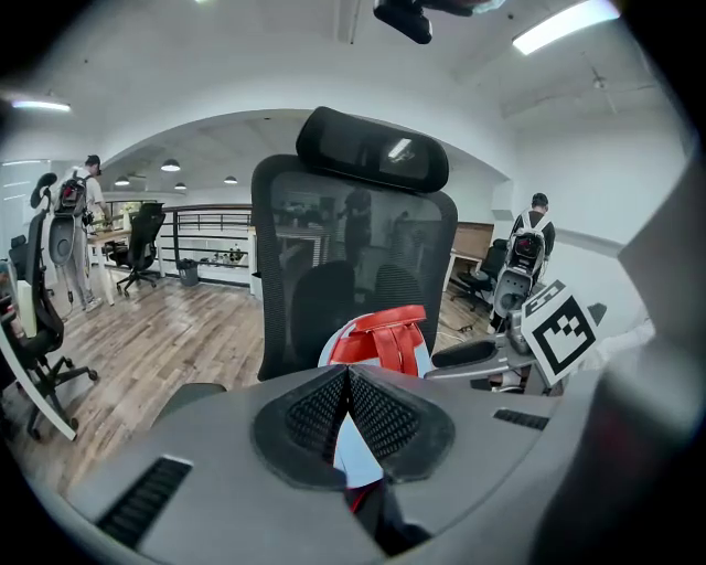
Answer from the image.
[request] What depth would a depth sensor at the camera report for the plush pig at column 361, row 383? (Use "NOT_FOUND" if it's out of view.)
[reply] NOT_FOUND
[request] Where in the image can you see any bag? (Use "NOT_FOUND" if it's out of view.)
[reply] column 375, row 343
